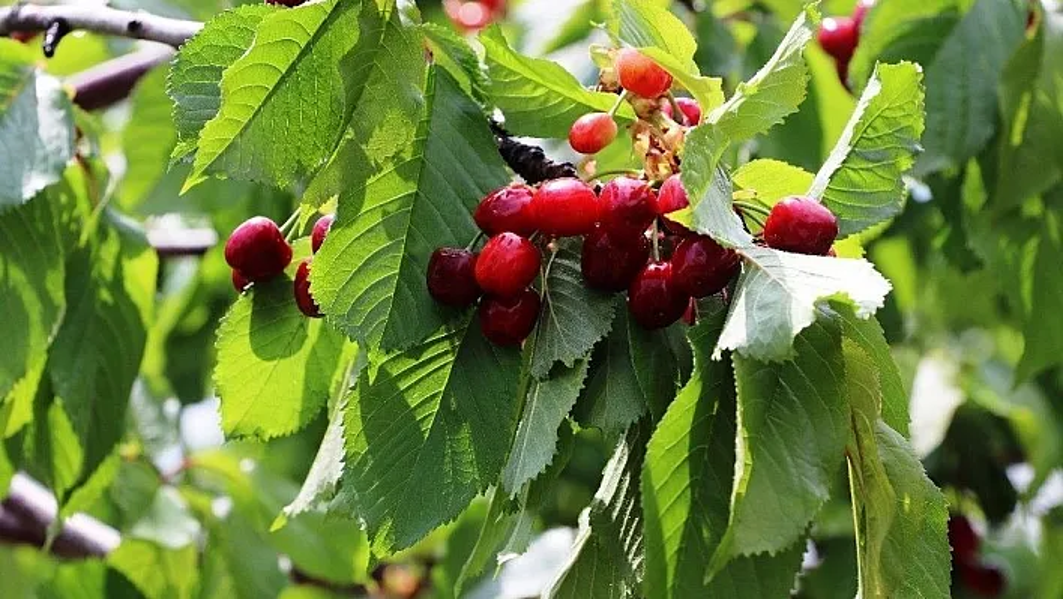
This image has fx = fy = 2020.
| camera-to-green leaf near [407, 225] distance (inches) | 25 |
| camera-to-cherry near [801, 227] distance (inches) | 23 |
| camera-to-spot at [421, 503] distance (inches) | 24 |
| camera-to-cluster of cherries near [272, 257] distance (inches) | 27 |
